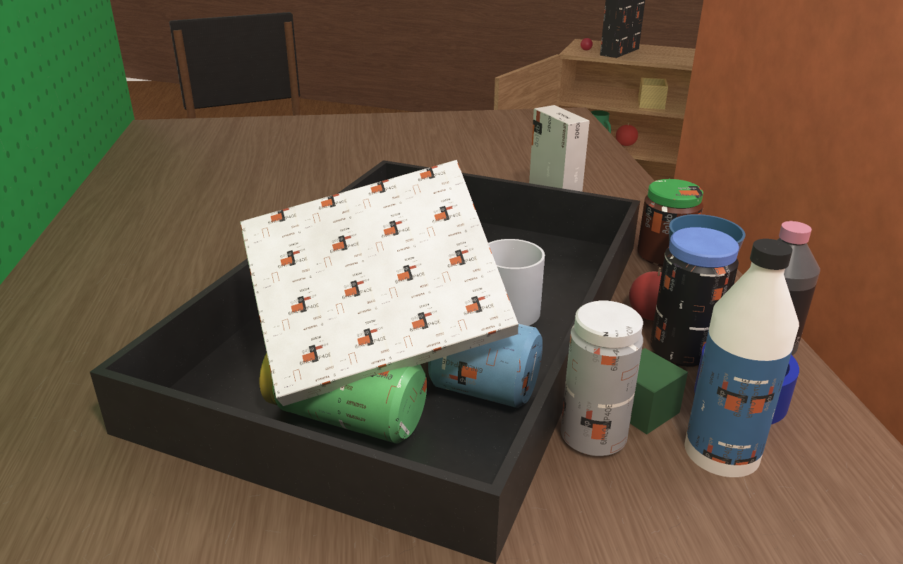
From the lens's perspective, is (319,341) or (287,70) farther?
(287,70)

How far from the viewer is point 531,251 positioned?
0.910 m

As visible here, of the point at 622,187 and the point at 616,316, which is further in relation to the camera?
the point at 622,187

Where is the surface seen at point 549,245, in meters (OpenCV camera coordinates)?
(0.142, -0.052, 1.081)

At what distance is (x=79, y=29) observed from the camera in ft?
4.272

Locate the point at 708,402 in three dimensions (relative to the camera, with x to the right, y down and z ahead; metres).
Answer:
(0.228, 0.107, 0.665)

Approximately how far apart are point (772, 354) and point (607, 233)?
0.479 m

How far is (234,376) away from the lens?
80.6 centimetres

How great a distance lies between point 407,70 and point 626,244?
3.629m

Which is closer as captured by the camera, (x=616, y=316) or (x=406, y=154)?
(x=616, y=316)

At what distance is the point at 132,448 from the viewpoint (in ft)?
2.333

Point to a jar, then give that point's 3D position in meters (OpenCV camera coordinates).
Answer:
[664,210], at (0.283, -0.095, 0.992)

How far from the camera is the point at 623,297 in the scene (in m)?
0.962

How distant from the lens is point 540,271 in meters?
0.871

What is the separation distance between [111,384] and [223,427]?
123 millimetres

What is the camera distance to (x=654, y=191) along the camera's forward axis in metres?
1.001

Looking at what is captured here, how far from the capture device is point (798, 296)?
807 mm

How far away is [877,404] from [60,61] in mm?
1383
